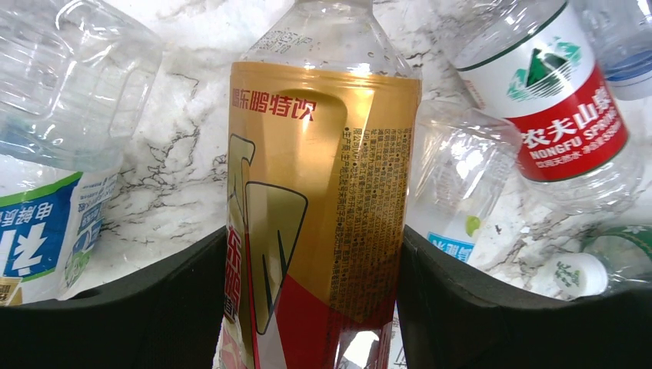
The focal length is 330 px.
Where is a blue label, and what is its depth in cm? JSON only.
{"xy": [32, 218], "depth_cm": 13.5}
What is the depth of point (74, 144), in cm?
13.9
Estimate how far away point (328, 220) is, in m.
0.095
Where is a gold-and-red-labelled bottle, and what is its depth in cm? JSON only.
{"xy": [327, 84], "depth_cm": 8.6}
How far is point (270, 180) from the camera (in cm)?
9.5
